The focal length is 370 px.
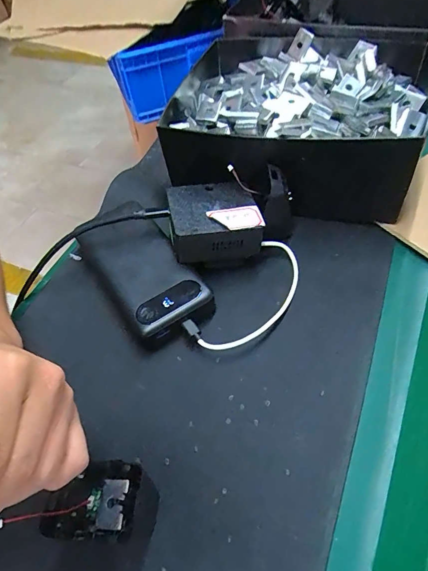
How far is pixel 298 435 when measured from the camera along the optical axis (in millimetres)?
256

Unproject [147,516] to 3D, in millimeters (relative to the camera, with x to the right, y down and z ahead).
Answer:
(-44, 152, 234)

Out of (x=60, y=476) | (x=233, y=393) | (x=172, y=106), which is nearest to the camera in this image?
(x=60, y=476)

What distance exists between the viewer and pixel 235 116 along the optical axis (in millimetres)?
336

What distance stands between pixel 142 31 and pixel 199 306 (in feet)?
2.38

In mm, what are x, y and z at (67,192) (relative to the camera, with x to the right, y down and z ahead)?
(-699, -439, 1818)

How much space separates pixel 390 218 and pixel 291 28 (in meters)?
0.29

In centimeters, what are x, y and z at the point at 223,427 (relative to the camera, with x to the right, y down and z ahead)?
(0.7, 10.4, 26.7)

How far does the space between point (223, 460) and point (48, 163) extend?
1.95 m

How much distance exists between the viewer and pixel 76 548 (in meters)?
0.23

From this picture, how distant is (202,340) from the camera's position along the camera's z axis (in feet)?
0.97

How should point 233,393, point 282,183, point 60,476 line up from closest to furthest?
point 60,476, point 233,393, point 282,183

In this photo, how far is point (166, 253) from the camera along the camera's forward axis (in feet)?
1.13

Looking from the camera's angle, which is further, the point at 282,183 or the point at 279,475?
the point at 282,183

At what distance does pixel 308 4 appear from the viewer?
0.59 meters

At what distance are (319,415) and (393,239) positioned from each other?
194mm

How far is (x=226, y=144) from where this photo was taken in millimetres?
350

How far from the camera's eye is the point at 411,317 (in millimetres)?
310

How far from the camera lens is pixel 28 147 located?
6.248 feet

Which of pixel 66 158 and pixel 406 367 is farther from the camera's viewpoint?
pixel 66 158

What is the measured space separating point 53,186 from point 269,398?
185.3cm

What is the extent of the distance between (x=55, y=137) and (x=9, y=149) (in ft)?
0.77
